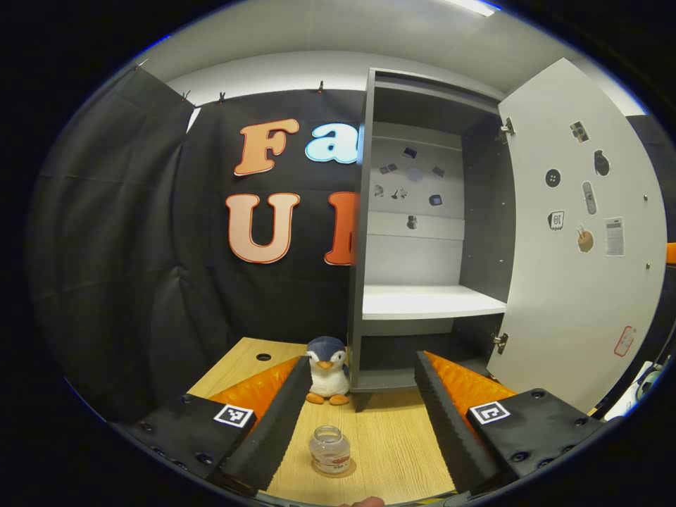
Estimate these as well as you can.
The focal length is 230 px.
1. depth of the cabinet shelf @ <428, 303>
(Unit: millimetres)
It's 458 mm away.
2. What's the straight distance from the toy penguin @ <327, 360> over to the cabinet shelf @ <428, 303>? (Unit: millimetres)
Somewhere around 277 mm.
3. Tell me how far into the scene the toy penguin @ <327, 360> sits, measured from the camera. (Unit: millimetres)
Approximately 470 mm.
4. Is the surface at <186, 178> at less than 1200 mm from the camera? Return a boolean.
true
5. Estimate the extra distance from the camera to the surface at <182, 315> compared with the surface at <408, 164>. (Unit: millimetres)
Close to 127 mm.
